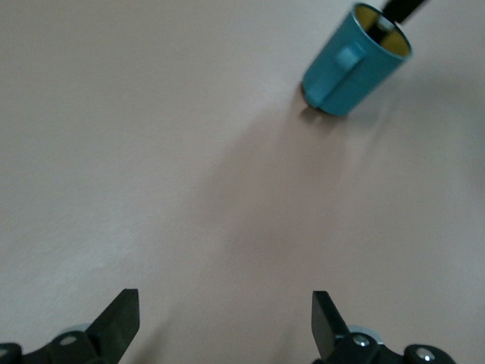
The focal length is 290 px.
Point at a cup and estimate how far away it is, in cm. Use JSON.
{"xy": [352, 64], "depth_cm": 28.9}
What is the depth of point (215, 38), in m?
0.364
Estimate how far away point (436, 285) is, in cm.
30.9
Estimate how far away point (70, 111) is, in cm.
26.5
